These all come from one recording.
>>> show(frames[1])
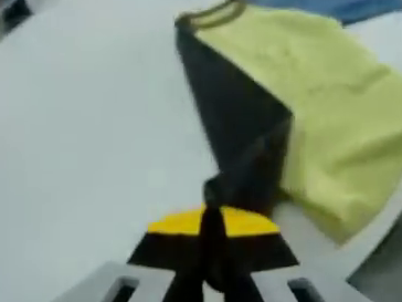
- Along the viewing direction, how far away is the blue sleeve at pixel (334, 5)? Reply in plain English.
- Around 13.7 inches.
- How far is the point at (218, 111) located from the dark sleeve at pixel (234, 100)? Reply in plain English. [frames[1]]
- My estimate is 0.9 inches.
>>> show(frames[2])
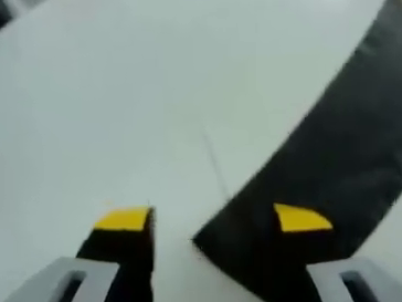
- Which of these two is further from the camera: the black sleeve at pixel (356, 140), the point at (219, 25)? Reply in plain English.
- Looks like the point at (219, 25).
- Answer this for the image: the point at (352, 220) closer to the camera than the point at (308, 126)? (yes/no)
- yes
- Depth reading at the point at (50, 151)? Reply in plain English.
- Estimated at 8.5 inches.
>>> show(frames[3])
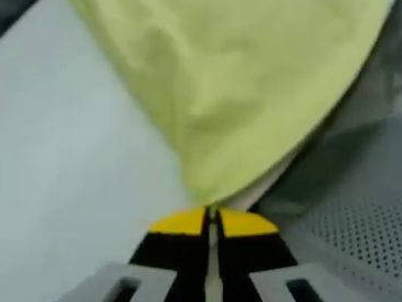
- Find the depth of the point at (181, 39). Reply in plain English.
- Close to 5.5 inches.
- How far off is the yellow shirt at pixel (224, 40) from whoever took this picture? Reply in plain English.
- It's about 5.8 inches away.
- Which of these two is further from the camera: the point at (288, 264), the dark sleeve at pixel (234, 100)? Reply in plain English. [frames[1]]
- The dark sleeve at pixel (234, 100) is more distant.
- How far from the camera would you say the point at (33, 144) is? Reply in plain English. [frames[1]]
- Close to 12.9 inches.
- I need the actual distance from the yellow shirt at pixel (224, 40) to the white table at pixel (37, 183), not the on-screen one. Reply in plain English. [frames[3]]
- Approximately 6.4 inches.
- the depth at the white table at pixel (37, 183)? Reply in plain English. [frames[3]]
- Estimated at 5.1 inches.
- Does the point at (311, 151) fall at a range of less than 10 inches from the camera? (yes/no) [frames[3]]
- yes
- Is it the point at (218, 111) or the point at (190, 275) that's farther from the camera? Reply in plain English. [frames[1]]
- That would be the point at (218, 111).
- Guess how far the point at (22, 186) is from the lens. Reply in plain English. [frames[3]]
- 5.0 inches from the camera.
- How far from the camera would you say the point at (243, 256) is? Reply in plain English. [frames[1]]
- Roughly 3.0 inches.
